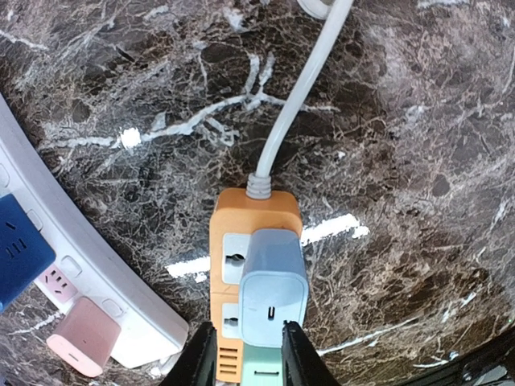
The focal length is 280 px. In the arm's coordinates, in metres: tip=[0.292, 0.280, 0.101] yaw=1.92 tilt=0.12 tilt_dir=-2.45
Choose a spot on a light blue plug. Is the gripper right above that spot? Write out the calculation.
Light blue plug: pixel (273, 290)
Going straight down, the gripper lands at: (252, 307)
Gap right in the image ≈ 0.008 m
Gap up in the image ≈ 0.009 m
Image right, in the arm's axes = (cos(yaw), sin(yaw)) = (cos(1.92), sin(1.92)) = (-0.342, 0.940)
Image up, in the arm's axes = (-sin(yaw), cos(yaw)) = (-0.940, -0.342)
Move = gap right × image right + gap up × image up = 0.008 × (-0.342, 0.940) + 0.009 × (-0.940, -0.342) = (-0.011, 0.004) m
Goal = tip + move = (0.292, 0.280) + (-0.011, 0.004) = (0.281, 0.284) m
Length of the move = √((-0.011)² + 0.004²) = 0.012 m
Lined up (within 0.02 m)? 0.012 < 0.02, so yes
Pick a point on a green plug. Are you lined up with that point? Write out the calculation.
Green plug: pixel (261, 374)
Going straight down, the gripper lands at: (252, 307)
Gap right in the image ≈ 0.005 m
Gap up in the image ≈ -0.047 m
Image right, in the arm's axes = (cos(yaw), sin(yaw)) = (cos(1.92), sin(1.92)) = (-0.342, 0.940)
Image up, in the arm's axes = (-sin(yaw), cos(yaw)) = (-0.940, -0.342)
Move = gap right × image right + gap up × image up = 0.005 × (-0.342, 0.940) + (-0.047) × (-0.940, -0.342) = (0.042, 0.021) m
Goal = tip + move = (0.292, 0.280) + (0.042, 0.021) = (0.334, 0.301) m
Length of the move = √(0.042² + 0.021²) = 0.047 m
Lined up (within 0.02 m)? 0.047 ≥ 0.02, so no
